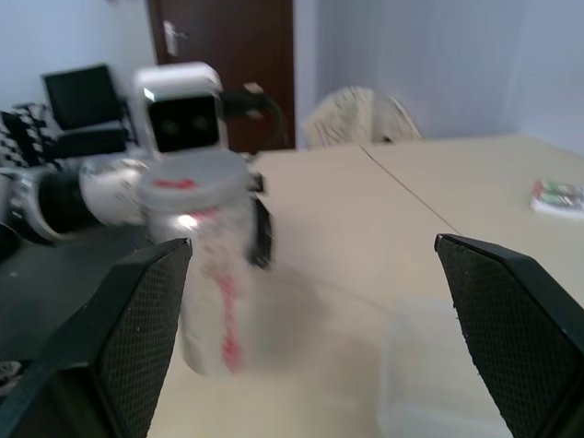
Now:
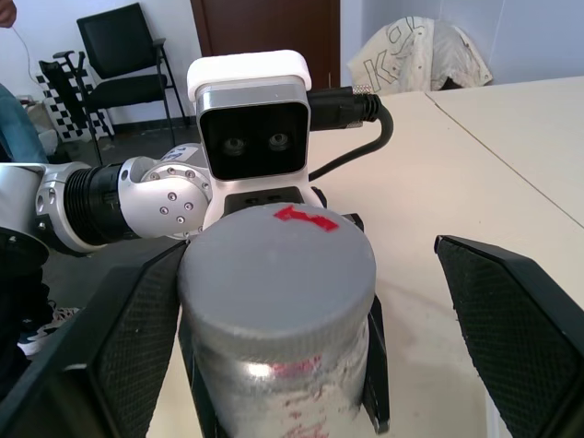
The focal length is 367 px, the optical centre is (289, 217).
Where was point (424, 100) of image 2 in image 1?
[358, 151]
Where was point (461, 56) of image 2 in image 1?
[396, 120]
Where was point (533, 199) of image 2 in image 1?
[438, 219]
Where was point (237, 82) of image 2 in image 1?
[186, 86]
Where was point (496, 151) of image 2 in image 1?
[413, 186]
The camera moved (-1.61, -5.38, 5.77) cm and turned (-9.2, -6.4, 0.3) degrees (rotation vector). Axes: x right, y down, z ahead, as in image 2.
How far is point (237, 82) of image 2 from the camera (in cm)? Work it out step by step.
Same point in image 1: (186, 86)
Lens distortion: small
With the camera's turn undone = (186, 86) rotated by (9.2, 6.4, -0.3) degrees = (222, 20)
Disparity in y = 20 - 82 = -62 px
Pixels from centre = 20 - 217 = -197 px
Depth = (focal length · move down - pixels from centre · move ahead) / disparity = (367 · (-5.38) - (-197) · 5.77) / (-62) = (-1974.46 - (-1136.69)) / (-62) = -837.77 / (-62) = 13.5 cm
